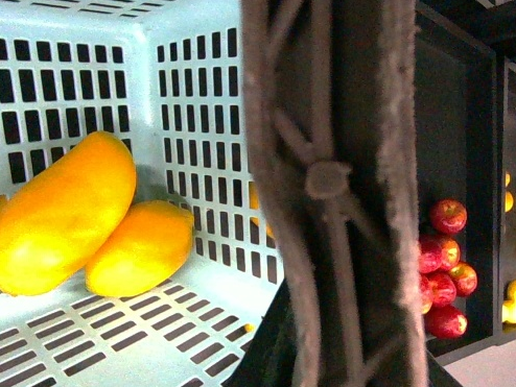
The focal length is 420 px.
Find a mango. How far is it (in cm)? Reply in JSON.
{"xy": [62, 215], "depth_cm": 24.1}
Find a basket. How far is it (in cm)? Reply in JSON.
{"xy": [53, 345], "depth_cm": 25.5}
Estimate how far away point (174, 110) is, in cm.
31.0
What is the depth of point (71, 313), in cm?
28.2
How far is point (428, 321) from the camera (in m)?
0.88
